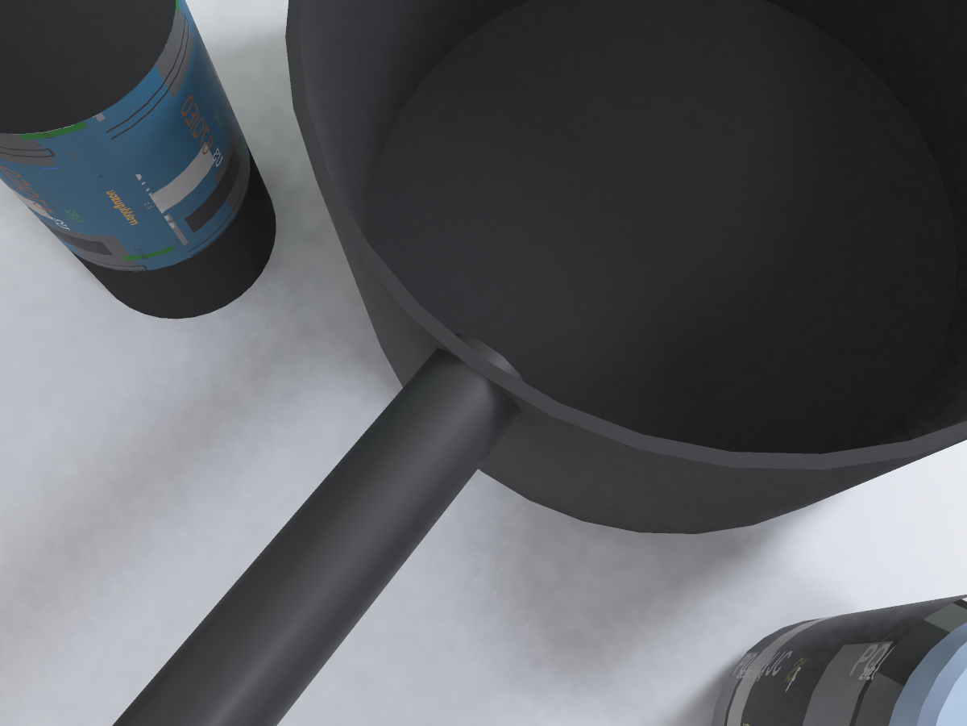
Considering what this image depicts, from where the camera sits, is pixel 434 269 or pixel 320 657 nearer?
pixel 320 657

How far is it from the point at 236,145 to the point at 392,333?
0.076m

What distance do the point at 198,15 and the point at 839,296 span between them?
0.769 ft

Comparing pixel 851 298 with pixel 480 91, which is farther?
pixel 480 91

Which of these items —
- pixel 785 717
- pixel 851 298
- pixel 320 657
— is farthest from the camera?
pixel 851 298

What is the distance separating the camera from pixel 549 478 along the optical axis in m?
0.259

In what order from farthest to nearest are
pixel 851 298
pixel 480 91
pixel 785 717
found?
pixel 480 91 > pixel 851 298 > pixel 785 717

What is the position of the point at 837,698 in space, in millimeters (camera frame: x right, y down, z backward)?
(66, 63, -192)

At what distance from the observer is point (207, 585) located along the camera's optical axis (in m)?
0.298

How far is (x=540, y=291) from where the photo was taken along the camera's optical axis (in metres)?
0.321

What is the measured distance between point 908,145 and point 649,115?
85 mm

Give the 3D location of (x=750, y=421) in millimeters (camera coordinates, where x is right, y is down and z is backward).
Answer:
(81, 18, -309)

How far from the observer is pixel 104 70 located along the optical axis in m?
0.204

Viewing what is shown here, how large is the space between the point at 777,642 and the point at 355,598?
135 mm

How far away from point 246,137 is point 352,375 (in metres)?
0.091

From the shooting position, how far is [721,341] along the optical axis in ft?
1.037

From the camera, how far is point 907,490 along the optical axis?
1.008ft

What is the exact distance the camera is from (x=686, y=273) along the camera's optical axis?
32.3cm

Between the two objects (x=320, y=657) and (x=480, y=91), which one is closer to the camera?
(x=320, y=657)

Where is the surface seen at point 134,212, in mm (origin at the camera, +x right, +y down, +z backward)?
(-86, -37, -252)

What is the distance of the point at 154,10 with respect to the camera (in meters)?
0.209

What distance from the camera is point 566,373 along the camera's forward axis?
313mm

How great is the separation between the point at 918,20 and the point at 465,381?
21.1 centimetres
